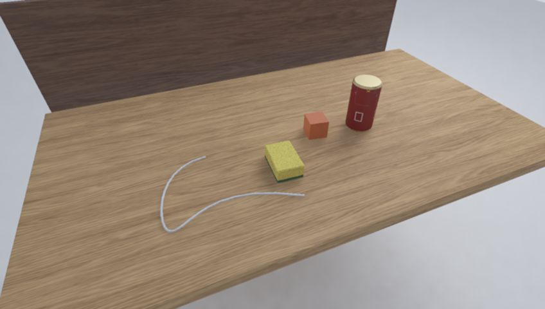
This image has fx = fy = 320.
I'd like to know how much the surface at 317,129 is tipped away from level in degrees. 90
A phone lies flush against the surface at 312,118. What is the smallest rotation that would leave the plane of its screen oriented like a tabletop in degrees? 1
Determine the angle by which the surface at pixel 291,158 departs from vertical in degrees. 90
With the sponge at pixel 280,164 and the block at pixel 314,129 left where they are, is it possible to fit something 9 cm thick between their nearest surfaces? No.
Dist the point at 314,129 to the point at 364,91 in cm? 14
